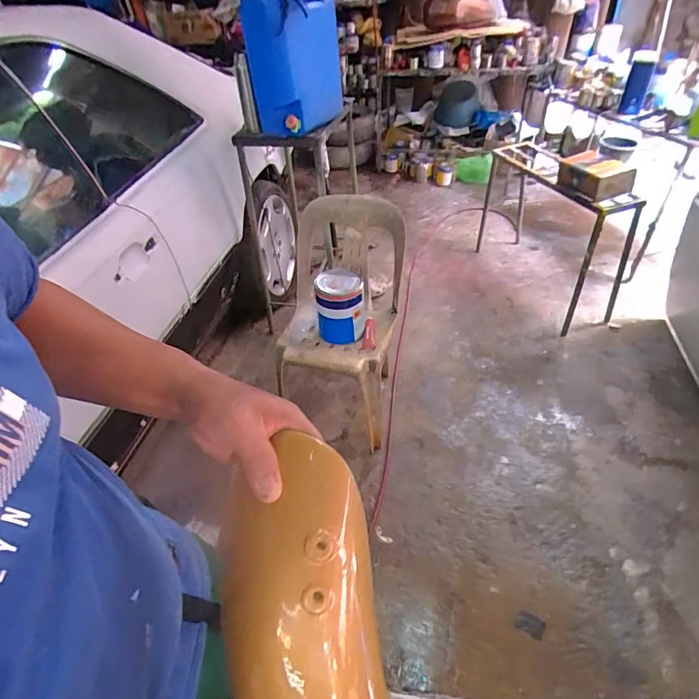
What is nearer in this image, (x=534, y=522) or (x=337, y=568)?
(x=337, y=568)

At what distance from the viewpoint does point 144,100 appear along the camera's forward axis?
164.2cm

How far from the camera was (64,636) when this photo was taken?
0.282m

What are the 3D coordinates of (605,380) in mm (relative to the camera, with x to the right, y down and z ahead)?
(999, 119, 1752)

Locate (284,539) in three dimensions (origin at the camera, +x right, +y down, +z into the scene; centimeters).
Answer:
(-5.1, 14.9, 35.2)

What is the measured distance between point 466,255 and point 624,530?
164.1 centimetres

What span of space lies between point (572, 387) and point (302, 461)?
168.9 cm

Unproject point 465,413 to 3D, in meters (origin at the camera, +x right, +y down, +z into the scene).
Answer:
(0.440, 0.241, 1.704)

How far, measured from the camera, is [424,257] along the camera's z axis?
2.554m

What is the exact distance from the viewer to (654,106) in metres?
2.142

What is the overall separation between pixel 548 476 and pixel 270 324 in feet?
4.341

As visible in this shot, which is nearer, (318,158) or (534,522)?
(534,522)

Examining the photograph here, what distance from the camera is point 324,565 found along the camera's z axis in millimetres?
306

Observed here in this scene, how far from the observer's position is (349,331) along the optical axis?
1487mm

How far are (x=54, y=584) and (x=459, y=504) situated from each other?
4.391 feet

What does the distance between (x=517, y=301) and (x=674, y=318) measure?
2.295 ft

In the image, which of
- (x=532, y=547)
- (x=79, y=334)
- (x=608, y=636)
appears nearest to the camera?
(x=79, y=334)

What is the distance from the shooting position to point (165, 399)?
0.381 m

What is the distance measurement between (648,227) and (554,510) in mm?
1497

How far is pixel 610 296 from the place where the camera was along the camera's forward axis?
2.032 metres

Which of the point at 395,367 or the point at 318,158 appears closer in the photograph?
the point at 318,158

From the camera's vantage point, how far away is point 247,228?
185.7 cm

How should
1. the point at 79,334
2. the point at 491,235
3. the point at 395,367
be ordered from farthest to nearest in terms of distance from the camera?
1. the point at 491,235
2. the point at 395,367
3. the point at 79,334
